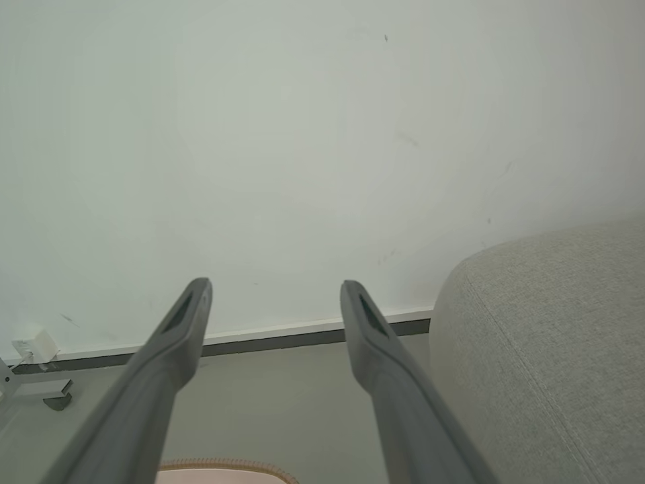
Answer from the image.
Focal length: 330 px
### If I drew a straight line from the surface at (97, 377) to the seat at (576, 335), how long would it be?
Close to 103.8 cm.

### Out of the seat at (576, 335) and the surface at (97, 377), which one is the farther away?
The surface at (97, 377) is farther.

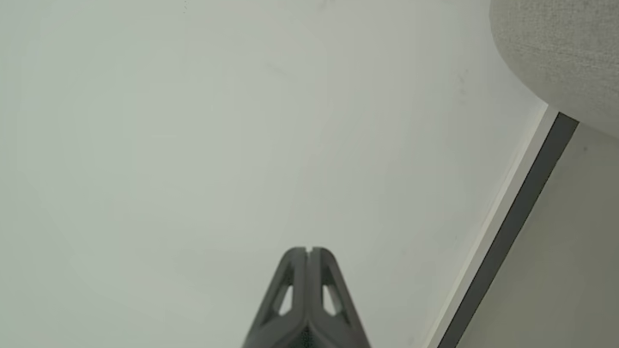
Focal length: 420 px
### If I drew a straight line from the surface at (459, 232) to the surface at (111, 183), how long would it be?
Close to 58.1 cm.

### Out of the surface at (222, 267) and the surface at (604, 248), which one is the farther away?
The surface at (222, 267) is farther.

